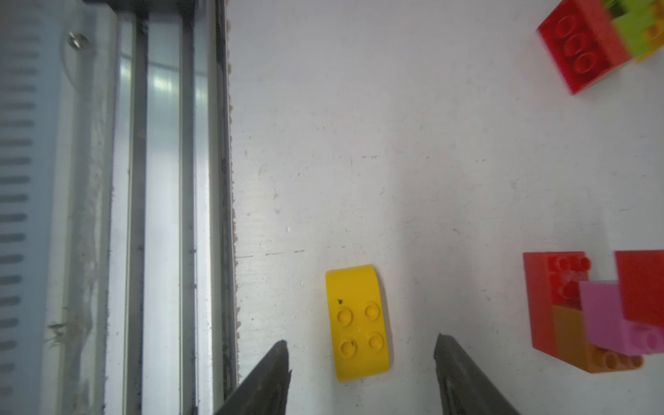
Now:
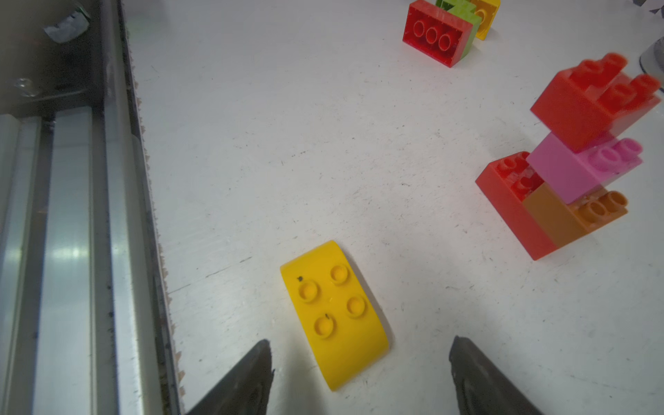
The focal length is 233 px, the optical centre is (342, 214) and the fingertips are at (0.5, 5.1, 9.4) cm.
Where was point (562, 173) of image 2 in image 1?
[600, 321]
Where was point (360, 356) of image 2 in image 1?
[365, 372]
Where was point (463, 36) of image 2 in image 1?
[611, 69]
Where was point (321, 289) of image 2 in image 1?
[354, 318]
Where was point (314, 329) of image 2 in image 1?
[340, 348]
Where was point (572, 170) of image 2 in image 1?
[610, 327]
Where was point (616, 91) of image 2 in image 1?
out of view
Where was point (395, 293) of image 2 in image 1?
[407, 327]
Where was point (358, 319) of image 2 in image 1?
[375, 353]
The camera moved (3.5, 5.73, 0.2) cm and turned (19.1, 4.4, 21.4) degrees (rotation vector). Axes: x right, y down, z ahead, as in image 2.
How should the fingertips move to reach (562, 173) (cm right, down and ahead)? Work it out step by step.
In image 1: (600, 321)
Lens distortion: small, but non-square pixels can throw off triangulation
Estimated depth ≈ 11.9 cm
Right of the camera = (x − centre x) × depth / focal length = (562 − 342) × 11.9 / 233 = 11.2 cm
Down from the camera = (y − centre y) × depth / focal length = (173 − 214) × 11.9 / 233 = -2.1 cm
From the fingertips = (right, down, depth) − fingertips = (11.2, -2.1, 11.9) − (0.5, 5.1, 9.4) = (10.7, -7.2, 2.5) cm
Between the fingers? no
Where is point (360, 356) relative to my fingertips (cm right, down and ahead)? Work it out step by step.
In image 1: (365, 372)
Lens distortion: small
Corrected for the turn = (365, 372) rotated by (-19.1, -4.4, -21.4) degrees = (445, 492)
Parallax in y = 492 − 356 = 136 px
Pixels from centre = 492 − 214 = 278 px
Depth = (focal length × move down − pixels from centre × move ahead) / parallax = (233 × 5.73 − 278 × 0.2) / 136 = (1335.09 − 55.6) / 136 = 1279.49 / 136 = 9.4 cm
Right of the camera ≈ 0.7 cm
Down from the camera ≈ 5.4 cm
From the fingertips = (right, down, depth) − fingertips = (0.7, 5.4, 9.4) − (0.5, 5.1, 9.4) = (0.2, 0.3, 0.0) cm
Between the fingers? yes
